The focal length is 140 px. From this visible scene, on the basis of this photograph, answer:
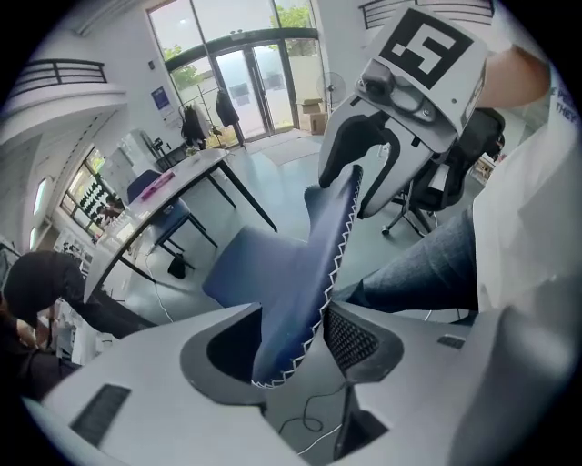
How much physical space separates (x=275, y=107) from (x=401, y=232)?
4.052 meters

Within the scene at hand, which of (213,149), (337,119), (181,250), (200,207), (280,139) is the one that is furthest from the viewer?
(280,139)

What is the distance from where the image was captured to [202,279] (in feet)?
3.546

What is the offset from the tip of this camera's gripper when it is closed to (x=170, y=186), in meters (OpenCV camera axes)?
(-0.621, -0.306, 0.437)

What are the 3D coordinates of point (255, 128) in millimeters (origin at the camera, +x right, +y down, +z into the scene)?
(-938, -2892, 3115)

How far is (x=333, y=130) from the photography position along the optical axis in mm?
119

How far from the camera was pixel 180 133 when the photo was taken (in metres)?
2.227

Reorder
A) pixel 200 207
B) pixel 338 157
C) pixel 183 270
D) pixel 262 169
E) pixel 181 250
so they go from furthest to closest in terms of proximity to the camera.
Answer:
pixel 262 169 > pixel 200 207 > pixel 181 250 > pixel 183 270 > pixel 338 157

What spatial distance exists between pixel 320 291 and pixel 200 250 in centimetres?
152.8

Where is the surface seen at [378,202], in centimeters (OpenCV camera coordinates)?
(8.7, -3.3, 12.1)

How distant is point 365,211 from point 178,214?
128.7 cm

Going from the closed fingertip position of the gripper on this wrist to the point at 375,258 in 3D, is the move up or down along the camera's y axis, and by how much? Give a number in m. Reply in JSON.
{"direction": "down", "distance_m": 0.121}

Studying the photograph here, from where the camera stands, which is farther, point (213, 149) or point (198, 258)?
point (198, 258)

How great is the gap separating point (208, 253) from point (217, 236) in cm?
21.1

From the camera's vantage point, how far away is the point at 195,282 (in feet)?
3.524

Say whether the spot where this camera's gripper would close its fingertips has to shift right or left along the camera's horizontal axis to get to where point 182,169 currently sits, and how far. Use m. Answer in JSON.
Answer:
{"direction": "left", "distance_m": 0.687}

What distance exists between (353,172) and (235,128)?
4015 mm

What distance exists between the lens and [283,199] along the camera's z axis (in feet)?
5.036

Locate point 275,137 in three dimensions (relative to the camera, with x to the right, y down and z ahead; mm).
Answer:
(-377, -2505, 3081)

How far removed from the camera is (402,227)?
1054mm

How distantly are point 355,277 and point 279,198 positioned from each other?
3.723 feet

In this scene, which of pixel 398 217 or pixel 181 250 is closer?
pixel 398 217

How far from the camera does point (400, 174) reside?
0.102 metres

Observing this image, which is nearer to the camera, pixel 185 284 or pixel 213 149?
pixel 213 149

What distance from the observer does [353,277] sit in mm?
918

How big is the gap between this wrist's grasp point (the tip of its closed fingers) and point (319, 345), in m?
0.870

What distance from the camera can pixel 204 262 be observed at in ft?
3.890
